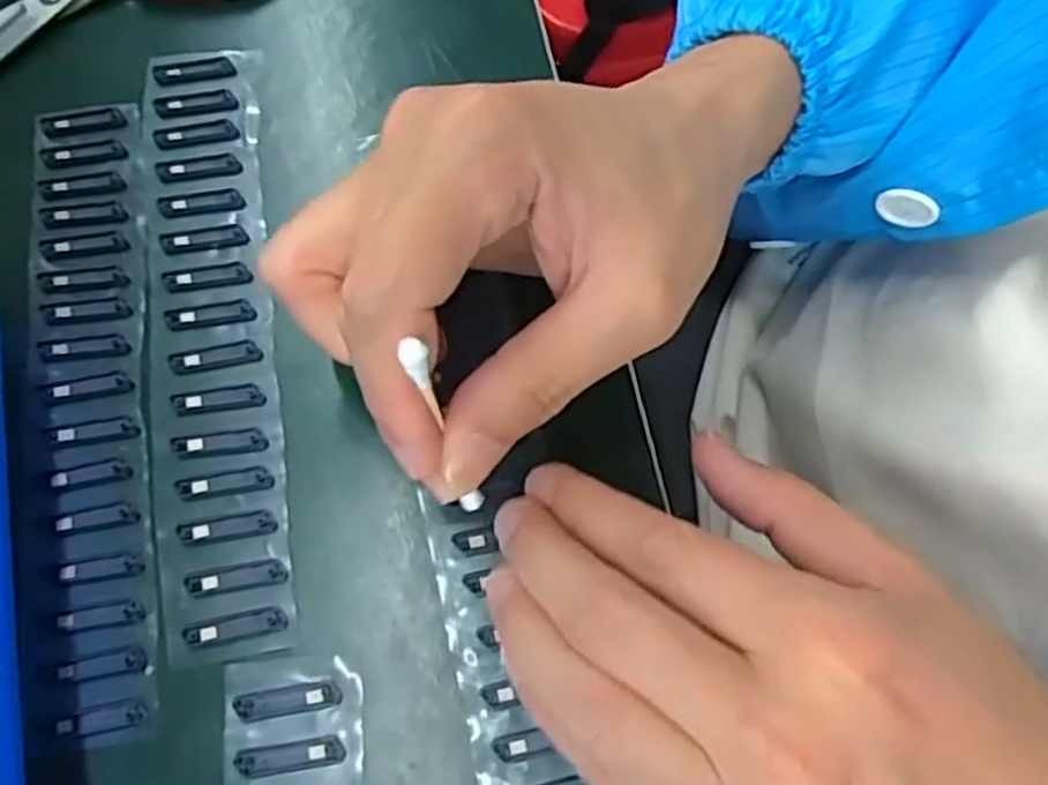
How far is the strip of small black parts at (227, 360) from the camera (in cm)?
26.1
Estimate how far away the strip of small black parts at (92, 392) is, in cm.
25.3
